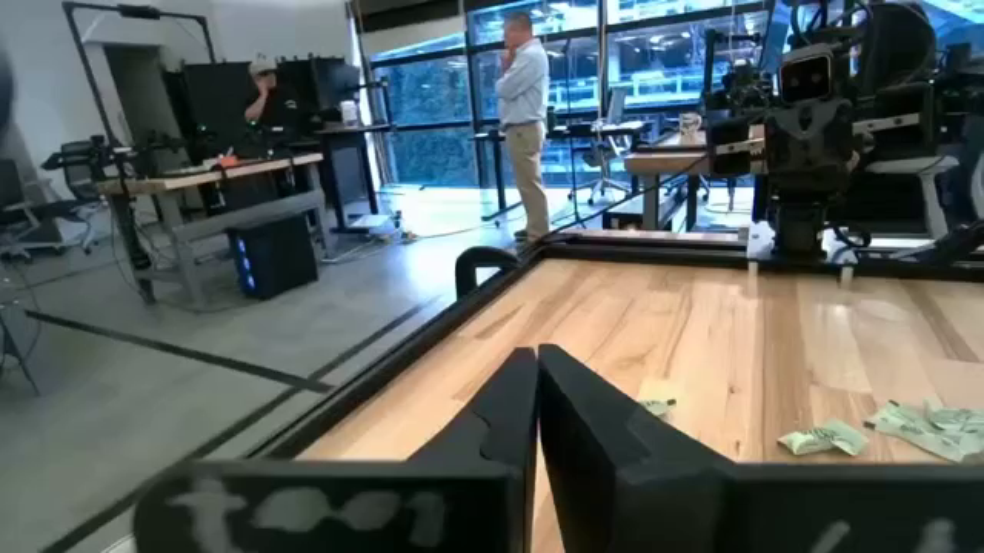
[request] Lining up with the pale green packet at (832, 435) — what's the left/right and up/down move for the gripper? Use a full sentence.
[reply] Pointing the fingers straight at the pale green packet at (832, 435) calls for a shift of 23.2 cm to the right and 17.0 cm down.
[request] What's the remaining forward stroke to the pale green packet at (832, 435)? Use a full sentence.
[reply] Counting only the direction the gripper points, the pale green packet at (832, 435) is ahead of the jaw tips by 20.1 cm.
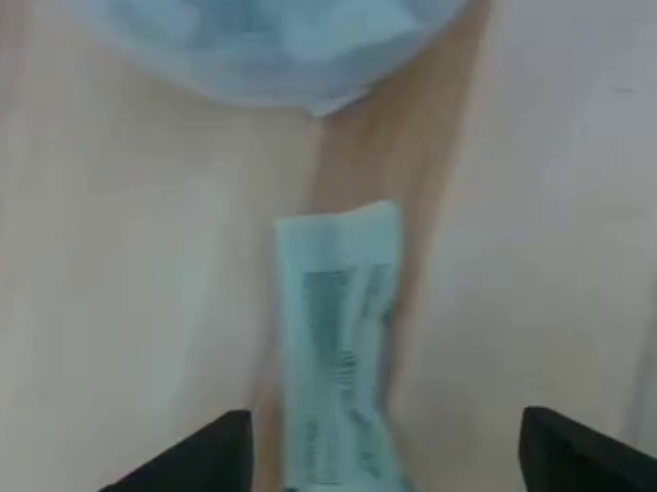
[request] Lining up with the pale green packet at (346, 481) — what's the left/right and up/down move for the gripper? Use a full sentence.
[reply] Pointing the fingers straight at the pale green packet calls for a shift of 0.8 cm to the left and 1.2 cm down.
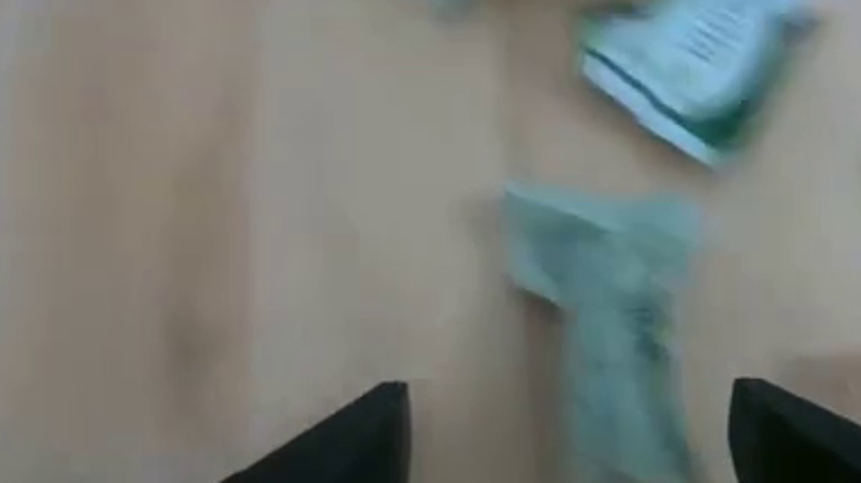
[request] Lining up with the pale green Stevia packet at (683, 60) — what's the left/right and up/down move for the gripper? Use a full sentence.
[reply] Pointing the fingers straight at the pale green Stevia packet at (683, 60) calls for a shift of 2.1 cm to the right and 4.9 cm up.
